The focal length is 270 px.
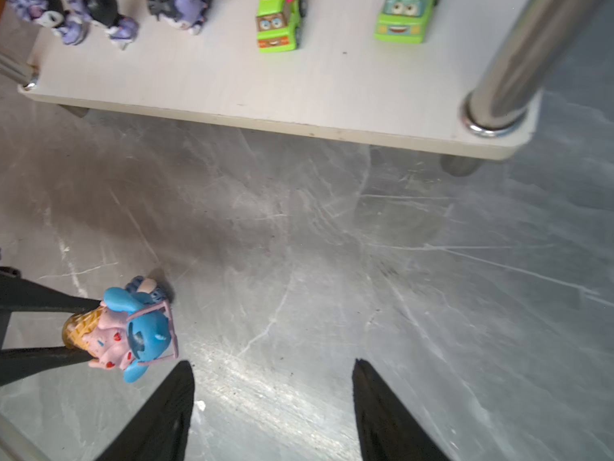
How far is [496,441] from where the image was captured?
0.648 ft

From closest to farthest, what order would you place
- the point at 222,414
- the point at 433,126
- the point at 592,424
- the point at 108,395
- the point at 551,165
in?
the point at 433,126 → the point at 592,424 → the point at 551,165 → the point at 222,414 → the point at 108,395

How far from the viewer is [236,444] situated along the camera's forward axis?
0.230 metres

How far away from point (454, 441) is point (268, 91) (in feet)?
0.857

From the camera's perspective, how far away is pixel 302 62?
197 mm

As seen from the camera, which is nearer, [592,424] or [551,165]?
[592,424]

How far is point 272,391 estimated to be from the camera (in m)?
0.230

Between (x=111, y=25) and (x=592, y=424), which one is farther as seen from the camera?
(x=111, y=25)

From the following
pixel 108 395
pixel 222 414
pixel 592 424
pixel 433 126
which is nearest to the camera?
pixel 433 126

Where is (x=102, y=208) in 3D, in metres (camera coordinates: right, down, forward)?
(-0.253, -0.026, 0.305)

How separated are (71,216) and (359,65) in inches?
14.66

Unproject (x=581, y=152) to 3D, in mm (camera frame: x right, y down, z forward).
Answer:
(186, -50, 212)

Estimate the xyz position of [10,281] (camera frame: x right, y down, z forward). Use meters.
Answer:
(-0.168, 0.027, 0.135)

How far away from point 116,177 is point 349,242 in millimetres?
287

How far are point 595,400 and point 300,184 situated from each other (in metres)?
0.232

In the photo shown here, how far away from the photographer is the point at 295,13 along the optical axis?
188 millimetres

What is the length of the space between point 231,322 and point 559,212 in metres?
0.260

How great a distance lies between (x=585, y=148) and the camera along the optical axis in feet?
0.695

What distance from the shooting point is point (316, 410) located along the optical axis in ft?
0.727

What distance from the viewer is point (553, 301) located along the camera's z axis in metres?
0.203

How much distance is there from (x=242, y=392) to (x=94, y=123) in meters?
0.368

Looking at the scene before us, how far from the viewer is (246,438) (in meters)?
0.229

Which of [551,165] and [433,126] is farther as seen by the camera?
[551,165]
